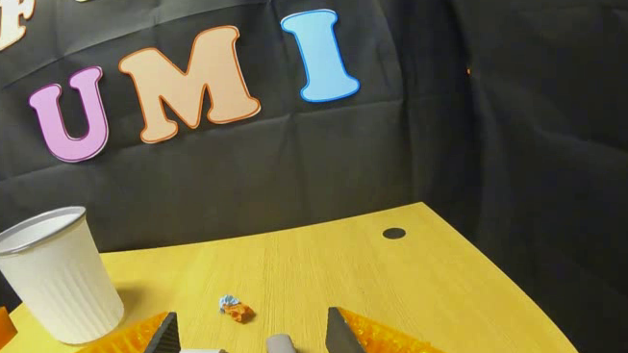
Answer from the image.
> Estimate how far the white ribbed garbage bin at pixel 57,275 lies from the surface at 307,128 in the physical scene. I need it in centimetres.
67.2
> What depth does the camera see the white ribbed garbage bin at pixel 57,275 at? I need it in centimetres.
32.4
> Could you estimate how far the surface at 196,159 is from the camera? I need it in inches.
30.8
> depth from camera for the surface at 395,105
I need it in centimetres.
83.6
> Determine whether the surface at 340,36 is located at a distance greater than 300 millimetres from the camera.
Yes
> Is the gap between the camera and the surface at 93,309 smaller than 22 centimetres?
No
